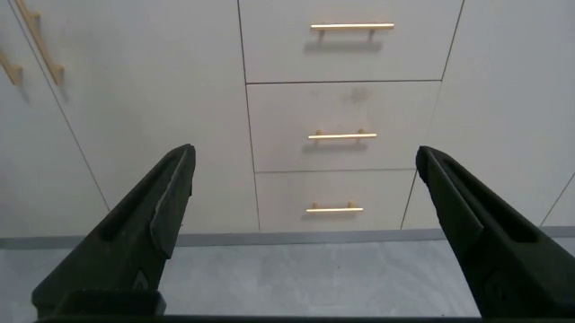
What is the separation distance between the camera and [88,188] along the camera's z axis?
761 millimetres

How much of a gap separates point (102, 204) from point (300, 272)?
1.903ft

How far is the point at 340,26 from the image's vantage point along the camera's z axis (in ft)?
1.79

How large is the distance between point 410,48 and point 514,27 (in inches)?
7.97

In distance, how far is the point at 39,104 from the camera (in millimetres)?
627

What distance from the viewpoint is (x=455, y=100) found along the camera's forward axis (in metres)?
0.65

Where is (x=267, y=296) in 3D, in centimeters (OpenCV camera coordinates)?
(-5.4, 36.9, 80.4)

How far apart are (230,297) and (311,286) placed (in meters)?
0.22

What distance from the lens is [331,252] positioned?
91.1cm

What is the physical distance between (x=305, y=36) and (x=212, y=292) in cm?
69.8

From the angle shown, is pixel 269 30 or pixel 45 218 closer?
pixel 269 30

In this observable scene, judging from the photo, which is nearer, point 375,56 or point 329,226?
point 375,56

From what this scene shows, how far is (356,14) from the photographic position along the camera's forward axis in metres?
0.55

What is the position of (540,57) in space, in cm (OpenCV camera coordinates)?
(52.3, -21.5, 60.8)

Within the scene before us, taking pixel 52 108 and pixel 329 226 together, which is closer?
pixel 52 108

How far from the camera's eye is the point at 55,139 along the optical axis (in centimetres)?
67.6

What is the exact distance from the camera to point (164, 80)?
0.60 metres

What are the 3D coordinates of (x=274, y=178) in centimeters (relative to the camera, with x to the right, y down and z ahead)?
(-3.2, 4.2, 75.0)

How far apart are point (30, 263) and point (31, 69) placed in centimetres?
65.3

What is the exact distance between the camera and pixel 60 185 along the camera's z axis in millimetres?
754

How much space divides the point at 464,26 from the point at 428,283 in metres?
0.66
